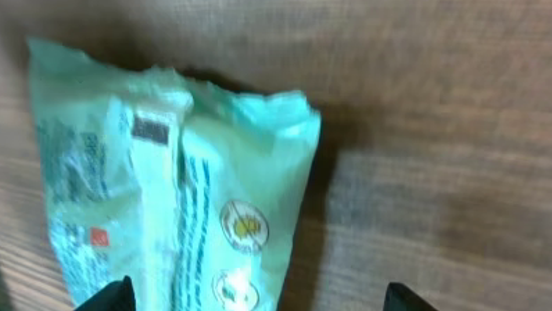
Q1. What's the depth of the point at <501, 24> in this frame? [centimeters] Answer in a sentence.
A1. The depth of the point at <501, 24> is 8 centimetres.

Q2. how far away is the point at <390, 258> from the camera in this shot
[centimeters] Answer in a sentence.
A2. The camera depth at the point at <390, 258> is 11 centimetres.

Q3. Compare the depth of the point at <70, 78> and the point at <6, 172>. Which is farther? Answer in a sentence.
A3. When the point at <70, 78> and the point at <6, 172> are compared by camera distance, the farther is the point at <6, 172>.

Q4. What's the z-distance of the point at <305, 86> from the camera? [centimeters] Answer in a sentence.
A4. The point at <305, 86> lies at roughly 11 centimetres from the camera.

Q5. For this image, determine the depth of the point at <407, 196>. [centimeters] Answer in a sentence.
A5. The range from the camera to the point at <407, 196> is 11 centimetres.

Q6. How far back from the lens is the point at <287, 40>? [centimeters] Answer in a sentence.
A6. The point at <287, 40> has a depth from the camera of 11 centimetres.

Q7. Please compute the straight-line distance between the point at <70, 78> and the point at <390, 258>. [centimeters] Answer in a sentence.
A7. Measured point to point, the point at <70, 78> and the point at <390, 258> are 9 centimetres apart.

